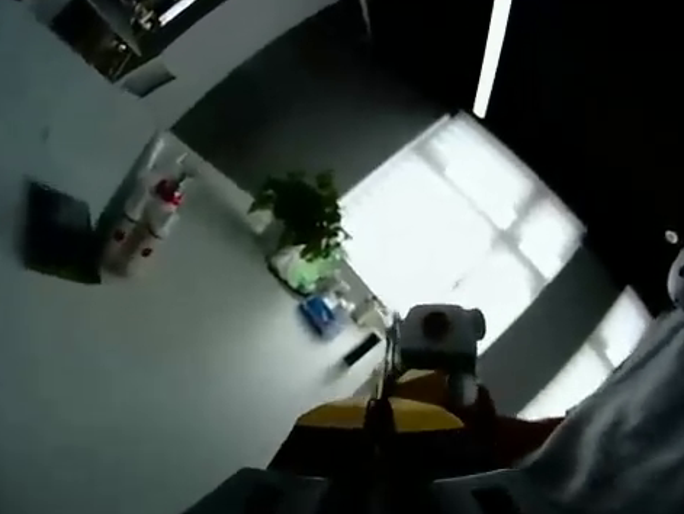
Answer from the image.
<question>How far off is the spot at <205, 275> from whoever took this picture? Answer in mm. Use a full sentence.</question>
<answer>Measured from the camera, the spot at <205, 275> is 578 millimetres away.</answer>
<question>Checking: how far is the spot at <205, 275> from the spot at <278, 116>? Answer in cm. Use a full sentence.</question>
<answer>In the real scene, the spot at <205, 275> and the spot at <278, 116> are separated by 282.5 centimetres, point to point.</answer>
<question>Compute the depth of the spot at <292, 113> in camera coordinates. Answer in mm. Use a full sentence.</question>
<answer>Relative to the camera, the spot at <292, 113> sits at a depth of 2928 millimetres.</answer>
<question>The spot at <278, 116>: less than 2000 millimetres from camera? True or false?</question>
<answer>False.</answer>
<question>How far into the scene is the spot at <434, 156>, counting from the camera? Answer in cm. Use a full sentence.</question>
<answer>From where the picture was taken, the spot at <434, 156> is about 265.4 centimetres away.</answer>
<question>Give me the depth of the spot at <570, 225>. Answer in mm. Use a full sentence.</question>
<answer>The range from the camera to the spot at <570, 225> is 2230 millimetres.</answer>
